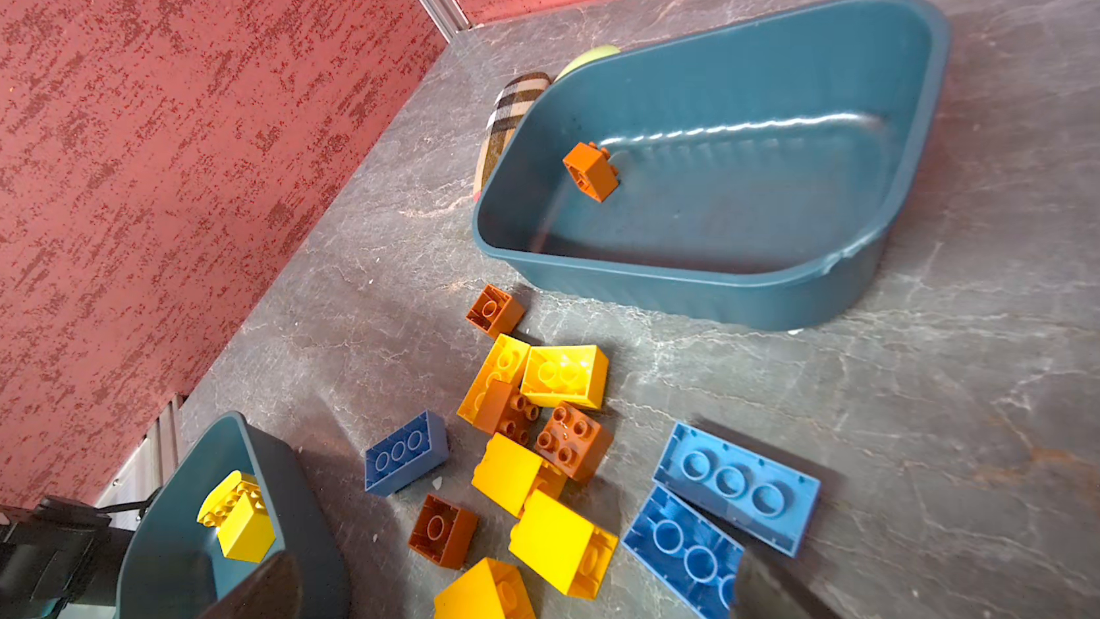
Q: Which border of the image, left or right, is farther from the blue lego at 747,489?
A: left
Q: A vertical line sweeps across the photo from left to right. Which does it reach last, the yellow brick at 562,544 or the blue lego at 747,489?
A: the blue lego
